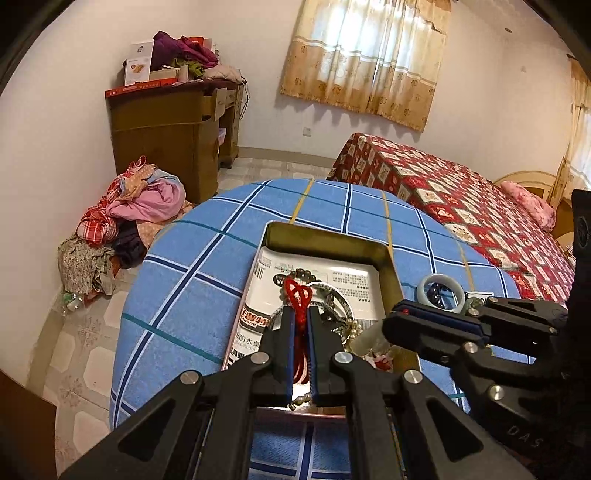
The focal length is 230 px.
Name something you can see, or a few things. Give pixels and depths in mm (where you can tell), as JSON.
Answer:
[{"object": "gold tin", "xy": [390, 266], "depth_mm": 247}, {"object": "red knotted cord", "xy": [297, 294]}, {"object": "red-quilted bed", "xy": [462, 211], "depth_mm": 564}]

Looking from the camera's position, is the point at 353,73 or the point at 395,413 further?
the point at 353,73

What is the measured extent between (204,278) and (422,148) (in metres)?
2.629

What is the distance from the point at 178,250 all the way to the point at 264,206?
154 millimetres

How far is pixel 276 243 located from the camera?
0.276 metres

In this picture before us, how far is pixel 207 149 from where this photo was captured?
3.576 ft

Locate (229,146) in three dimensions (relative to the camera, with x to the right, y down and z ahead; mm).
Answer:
(-585, -931, 1732)

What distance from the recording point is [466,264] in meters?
0.327

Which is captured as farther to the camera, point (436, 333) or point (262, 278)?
point (262, 278)

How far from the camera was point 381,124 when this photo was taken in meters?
1.924

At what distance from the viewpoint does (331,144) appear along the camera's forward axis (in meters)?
2.099

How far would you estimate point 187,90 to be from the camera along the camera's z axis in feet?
2.471

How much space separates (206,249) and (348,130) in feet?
7.253

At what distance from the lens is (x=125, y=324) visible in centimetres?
16.4

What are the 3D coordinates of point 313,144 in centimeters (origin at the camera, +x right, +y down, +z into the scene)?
(15.0, -110.3, 209.9)

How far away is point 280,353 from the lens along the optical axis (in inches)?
3.22

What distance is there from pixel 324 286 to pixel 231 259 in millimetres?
109

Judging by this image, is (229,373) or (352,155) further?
(352,155)
